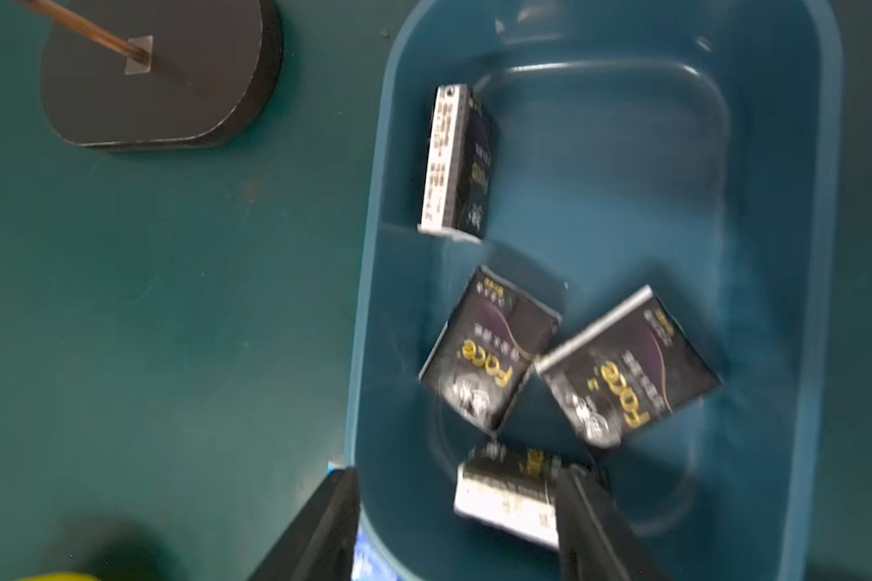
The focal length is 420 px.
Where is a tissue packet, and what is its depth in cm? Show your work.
Pixel: (625, 367)
Edge pixels: (566, 415), (684, 334)
Span in the image = √((684 - 566)² + (415 - 334)²) = 143 px
Physical span ≈ 6.1 cm
Distance from the camera = focal length × physical span / span in the image = 420 × 6.1 / 143 = 17.9 cm
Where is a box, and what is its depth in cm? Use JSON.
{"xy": [824, 168], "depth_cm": 13.6}
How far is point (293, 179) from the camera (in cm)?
28.4
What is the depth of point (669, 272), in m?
0.20
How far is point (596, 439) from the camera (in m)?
0.19
